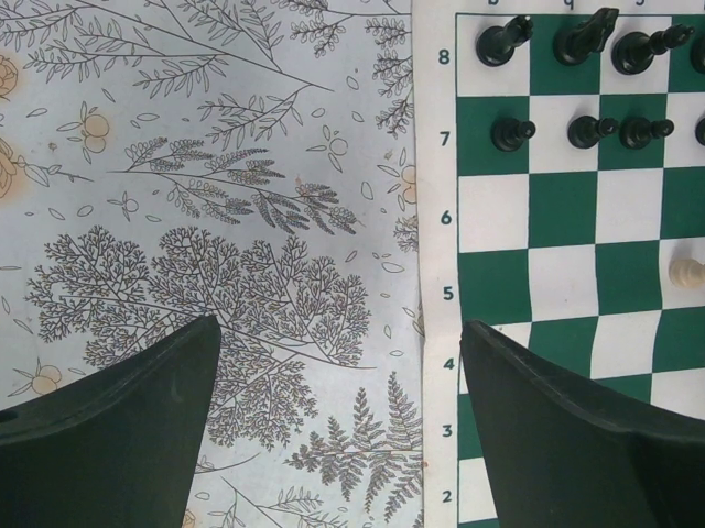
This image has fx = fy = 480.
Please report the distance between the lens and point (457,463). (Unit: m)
0.248 m
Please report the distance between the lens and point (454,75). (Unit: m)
0.222 m
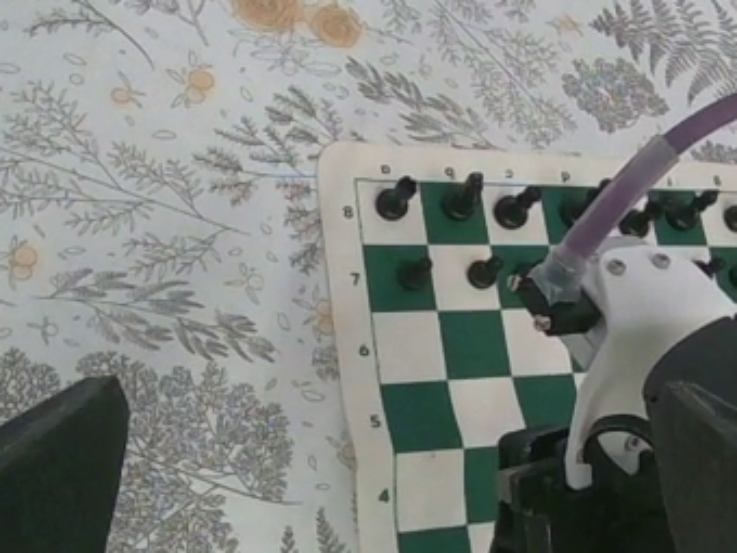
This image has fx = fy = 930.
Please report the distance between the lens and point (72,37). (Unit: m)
0.477 m
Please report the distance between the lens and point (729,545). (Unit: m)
0.117 m
